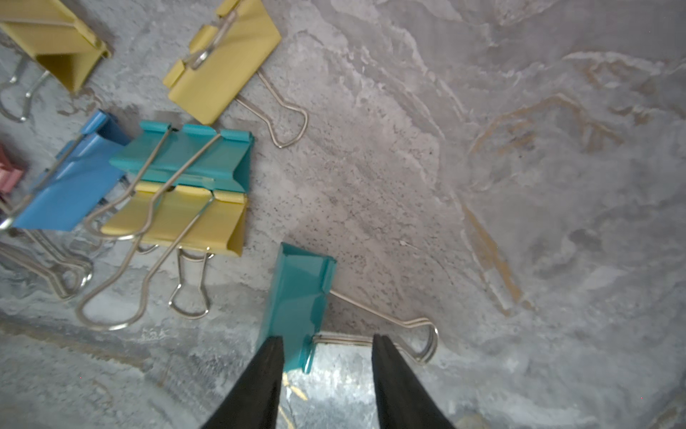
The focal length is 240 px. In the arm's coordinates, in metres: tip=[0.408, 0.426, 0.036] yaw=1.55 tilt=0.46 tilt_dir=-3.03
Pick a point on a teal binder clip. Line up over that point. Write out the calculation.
Teal binder clip: at (301, 297)
Going straight down, the gripper lands at: (333, 323)
Offset right in the image ≈ -0.012 m
Offset up in the image ≈ 0.018 m
Image right, in the arm's axes = (cos(yaw), sin(yaw)) = (cos(1.55), sin(1.55)) = (0.021, 1.000)
Image up, in the arm's axes = (-sin(yaw), cos(yaw)) = (-1.000, 0.021)
Move = offset right × image right + offset up × image up = -0.012 × (0.021, 1.000) + 0.018 × (-1.000, 0.021) = (-0.018, -0.012) m
Target = tip + move = (0.408, 0.426) + (-0.018, -0.012) = (0.390, 0.414) m
Distance to move = √((-0.018)² + (-0.012)²) = 0.022 m
Already lined up (within 0.02 m)? 0.022 ≥ 0.02, so no
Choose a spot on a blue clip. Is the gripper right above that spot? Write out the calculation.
Blue clip: at (74, 186)
Going straight down, the gripper lands at: (333, 323)
Offset right in the image ≈ -0.115 m
Offset up in the image ≈ 0.060 m
Image right, in the arm's axes = (cos(yaw), sin(yaw)) = (cos(1.55), sin(1.55)) = (0.021, 1.000)
Image up, in the arm's axes = (-sin(yaw), cos(yaw)) = (-1.000, 0.021)
Move = offset right × image right + offset up × image up = -0.115 × (0.021, 1.000) + 0.060 × (-1.000, 0.021) = (-0.062, -0.114) m
Target = tip + move = (0.408, 0.426) + (-0.062, -0.114) = (0.346, 0.312) m
Distance to move = √((-0.062)² + (-0.114)²) = 0.130 m
Lined up (within 0.02 m)? 0.130 ≥ 0.02, so no
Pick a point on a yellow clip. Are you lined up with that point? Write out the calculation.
Yellow clip: at (178, 218)
Going straight down, the gripper lands at: (333, 323)
Offset right in the image ≈ -0.065 m
Offset up in the image ≈ 0.047 m
Image right, in the arm's axes = (cos(yaw), sin(yaw)) = (cos(1.55), sin(1.55)) = (0.021, 1.000)
Image up, in the arm's axes = (-sin(yaw), cos(yaw)) = (-1.000, 0.021)
Move = offset right × image right + offset up × image up = -0.065 × (0.021, 1.000) + 0.047 × (-1.000, 0.021) = (-0.048, -0.064) m
Target = tip + move = (0.408, 0.426) + (-0.048, -0.064) = (0.360, 0.362) m
Distance to move = √((-0.048)² + (-0.064)²) = 0.080 m
Lined up (within 0.02 m)? 0.080 ≥ 0.02, so no
